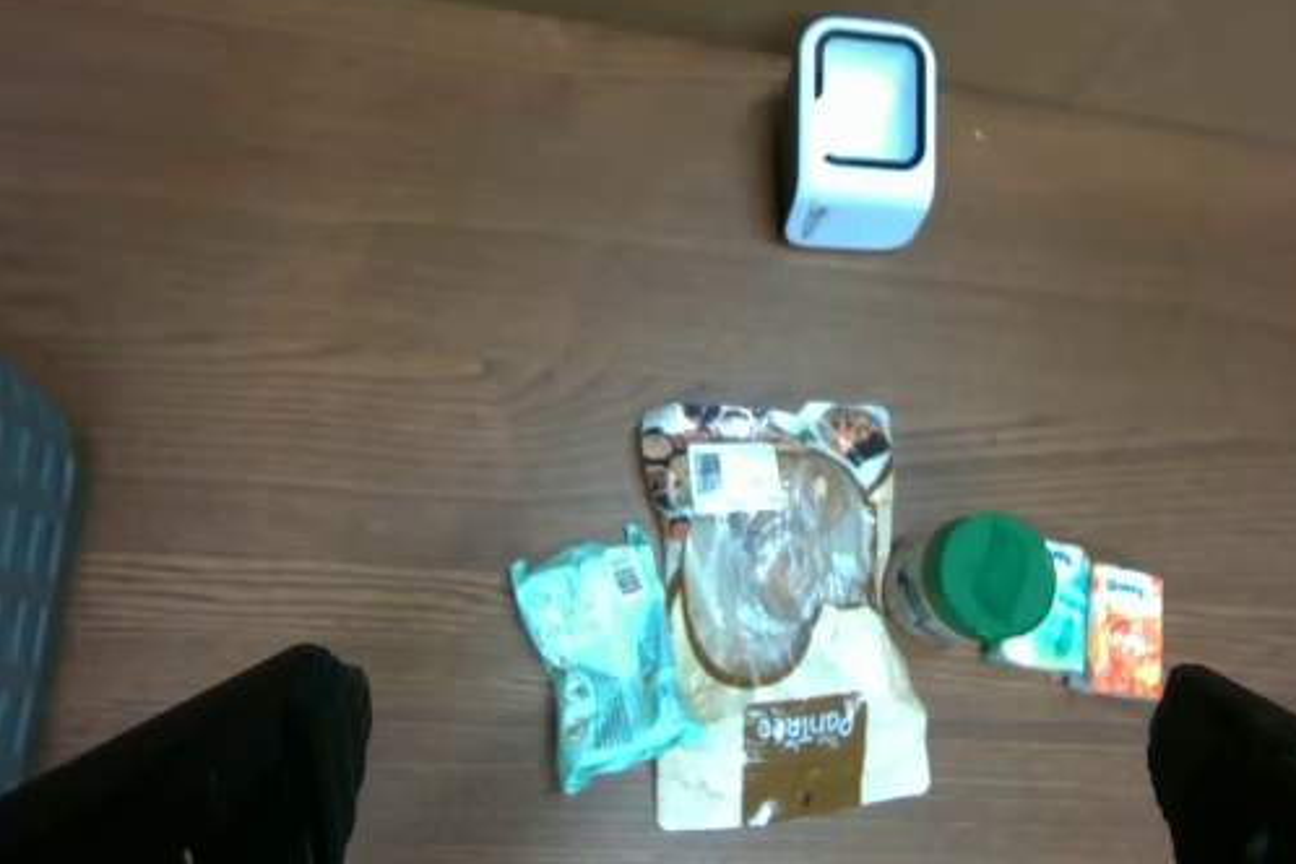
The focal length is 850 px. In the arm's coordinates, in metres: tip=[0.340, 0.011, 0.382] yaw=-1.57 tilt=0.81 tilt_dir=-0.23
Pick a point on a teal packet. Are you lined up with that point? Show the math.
Teal packet: at (594, 594)
Going straight down, the gripper lands at: (582, 687)
Offset right in the picture ≈ 0.004 m
Offset up in the picture ≈ 0.047 m
Picture right, in the arm's axes = (cos(yaw), sin(yaw)) = (cos(-1.57), sin(-1.57)) = (0.001, -1.000)
Picture up, in the arm's axes = (-sin(yaw), cos(yaw)) = (1.000, 0.001)
Move = offset right · picture right + offset up · picture up = 0.004 · (0.001, -1.000) + 0.047 · (1.000, 0.001) = (0.047, -0.004) m
Target = tip + move = (0.340, 0.011) + (0.047, -0.004) = (0.387, 0.007) m
Distance to move = √(0.047² + (-0.004)²) = 0.047 m
Lined up (within 0.02 m)? 0.047 ≥ 0.02, so no
